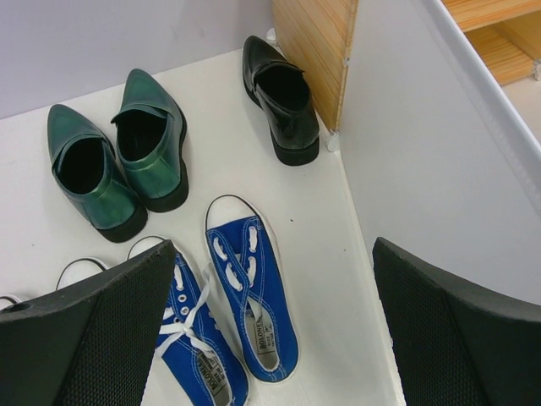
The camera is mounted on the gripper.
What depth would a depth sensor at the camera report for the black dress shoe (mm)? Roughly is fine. 528 mm
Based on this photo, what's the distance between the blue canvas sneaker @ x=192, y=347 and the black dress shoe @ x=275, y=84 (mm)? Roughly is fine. 397 mm
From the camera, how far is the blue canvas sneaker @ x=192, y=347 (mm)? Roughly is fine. 365 mm
